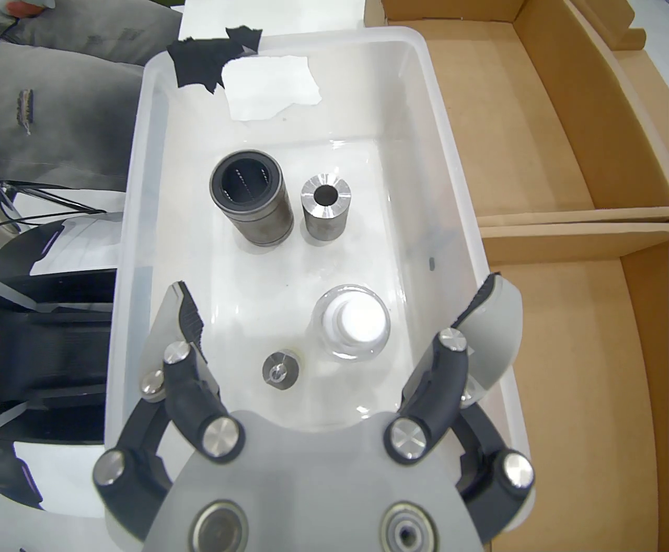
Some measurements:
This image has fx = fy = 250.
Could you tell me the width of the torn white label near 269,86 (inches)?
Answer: 1.8
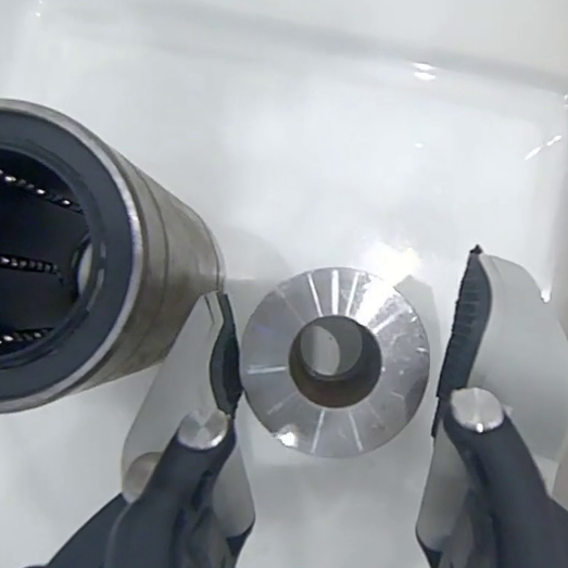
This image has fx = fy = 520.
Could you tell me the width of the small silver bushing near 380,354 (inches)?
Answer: 1.5
